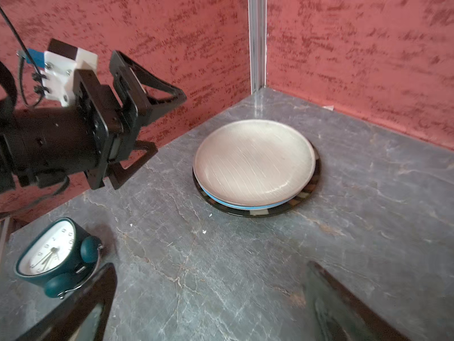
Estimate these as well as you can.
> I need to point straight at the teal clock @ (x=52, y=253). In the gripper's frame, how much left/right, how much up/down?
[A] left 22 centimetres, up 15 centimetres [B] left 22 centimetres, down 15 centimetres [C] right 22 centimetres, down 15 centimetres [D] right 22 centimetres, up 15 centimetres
[B]
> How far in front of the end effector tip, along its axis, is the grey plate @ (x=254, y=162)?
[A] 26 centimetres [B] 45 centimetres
[A]
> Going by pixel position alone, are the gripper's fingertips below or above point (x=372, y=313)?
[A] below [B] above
[B]
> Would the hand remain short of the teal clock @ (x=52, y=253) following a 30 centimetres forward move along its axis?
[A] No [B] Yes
[A]
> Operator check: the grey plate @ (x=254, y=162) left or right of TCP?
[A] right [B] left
[A]
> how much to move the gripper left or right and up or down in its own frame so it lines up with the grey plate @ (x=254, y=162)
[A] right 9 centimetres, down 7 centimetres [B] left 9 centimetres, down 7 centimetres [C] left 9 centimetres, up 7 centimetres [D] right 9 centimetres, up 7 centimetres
[A]
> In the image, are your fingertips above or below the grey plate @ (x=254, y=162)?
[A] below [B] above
[A]
